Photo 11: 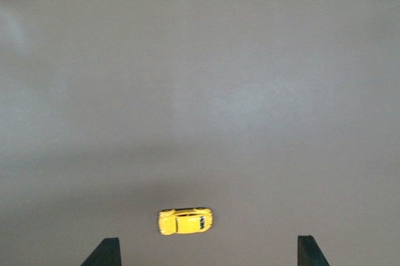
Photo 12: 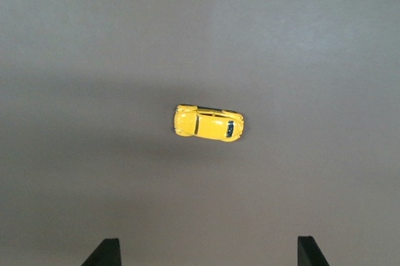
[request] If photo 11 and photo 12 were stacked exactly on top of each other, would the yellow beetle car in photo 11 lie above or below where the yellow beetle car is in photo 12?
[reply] below
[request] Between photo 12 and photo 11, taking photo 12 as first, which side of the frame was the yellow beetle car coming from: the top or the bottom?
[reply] the top
